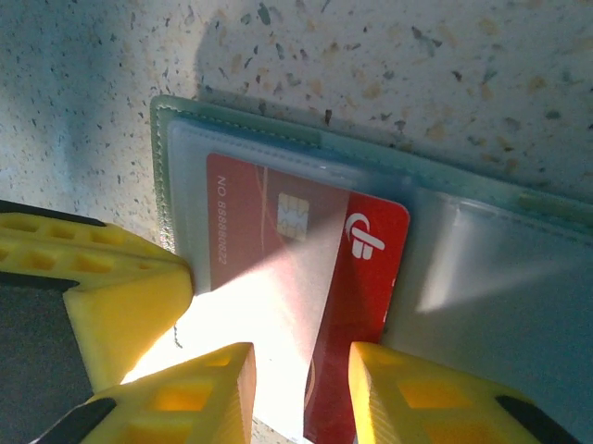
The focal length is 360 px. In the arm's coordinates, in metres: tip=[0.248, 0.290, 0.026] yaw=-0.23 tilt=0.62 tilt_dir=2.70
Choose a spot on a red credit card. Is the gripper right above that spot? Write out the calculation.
Red credit card: at (371, 277)
Spot straight below the gripper: (320, 342)
Offset right in the picture ≈ 0.014 m
Offset up in the picture ≈ 0.025 m
Picture right, in the arm's axes = (cos(yaw), sin(yaw)) = (cos(-0.23), sin(-0.23)) = (0.974, -0.228)
Picture up, in the arm's axes = (-sin(yaw), cos(yaw)) = (0.228, 0.974)
Move = offset right × picture right + offset up × picture up = 0.014 × (0.974, -0.228) + 0.025 × (0.228, 0.974) = (0.019, 0.021) m
New position = tip + move = (0.248, 0.290) + (0.019, 0.021) = (0.267, 0.311) m
Length of the move = √(0.019² + 0.021²) = 0.028 m
Lined up (within 0.02 m)? 0.028 ≥ 0.02, so no
